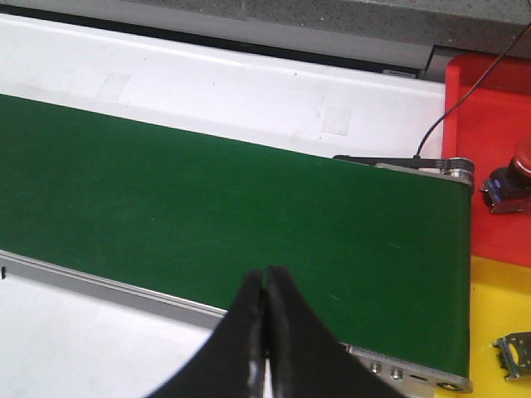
**What is the projected distance from the fingertips to the red tray seen at column 485, row 128 along the approach direction in centimeters? A rough figure will do. Return JSON.**
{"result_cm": 35}

**Starting from the current fingertip position, how should the arm move in the gripper frame to reach the yellow tray seen at column 500, row 308 in centimeters? A rough figure will do. Return JSON. Positive means right and up and forward.**
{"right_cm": 20, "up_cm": -14, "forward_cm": 19}

**Left or right of the gripper: the red cap seen at column 523, row 153? Return JSON.**
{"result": "right"}

**37 cm forward along the gripper axis — would that still leave it short of the red cap seen at column 523, row 153? Return JSON.**
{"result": false}

**In which direction and by how much should the end effector translate sideways to align with the green conveyor belt seen at column 163, row 209 in centimeters? A rough figure will do. Return JSON. Positive means right.**
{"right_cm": -9}

